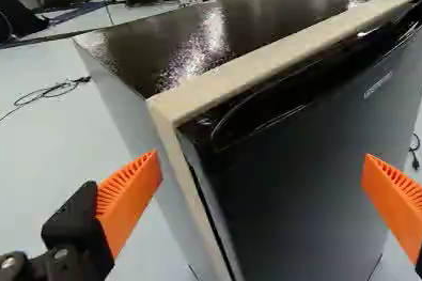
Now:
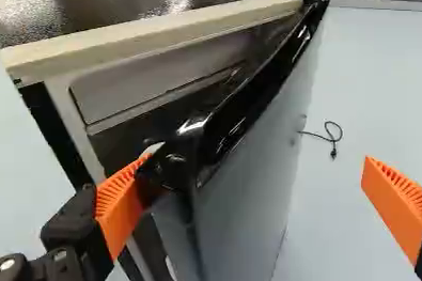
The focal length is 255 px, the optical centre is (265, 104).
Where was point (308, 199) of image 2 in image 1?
hidden
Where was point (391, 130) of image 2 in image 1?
out of view
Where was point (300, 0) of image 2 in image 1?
out of view
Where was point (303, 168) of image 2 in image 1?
hidden
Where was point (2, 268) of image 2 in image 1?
on the gripper
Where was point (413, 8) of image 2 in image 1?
out of view
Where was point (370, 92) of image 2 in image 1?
out of view
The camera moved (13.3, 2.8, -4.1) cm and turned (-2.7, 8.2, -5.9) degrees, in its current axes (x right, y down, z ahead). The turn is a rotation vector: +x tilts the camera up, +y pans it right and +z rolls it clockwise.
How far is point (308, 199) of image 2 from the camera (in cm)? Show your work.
Same point in image 1: hidden, so can't triangulate
Estimated depth ≈ 103.5 cm
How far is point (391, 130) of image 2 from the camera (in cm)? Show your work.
Same point in image 1: out of view, so can't triangulate
Estimated depth ≈ 145.0 cm
